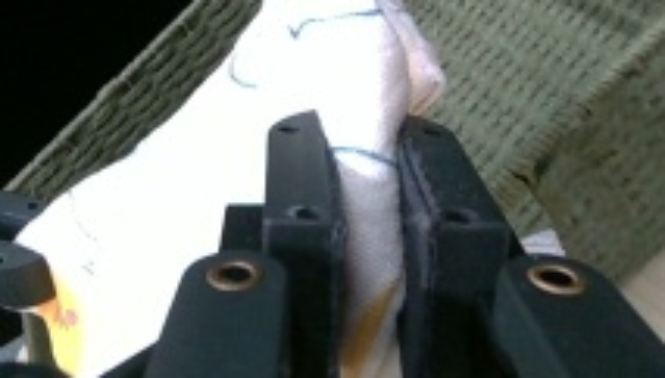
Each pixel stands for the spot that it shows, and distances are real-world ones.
Query: How distant is the point at (x=185, y=204) from the point at (x=482, y=273)?
Result: 90 millimeters.
Query: From where this photo was taken, how far away is the point at (x=510, y=132)?
Result: 386 millimeters.
Query: Which is at a greater distance from the camera, the point at (x=572, y=35) or the point at (x=185, y=204)?
Result: The point at (x=572, y=35).
Query: How far does the point at (x=504, y=29) lie from the point of view of this shot?
Result: 423 millimeters.
Query: Looking at this photo, what's the depth of the point at (x=151, y=20)?
Result: 1073 millimeters.
Query: How far back from the lens is the point at (x=354, y=32)?
Result: 121 millimeters.
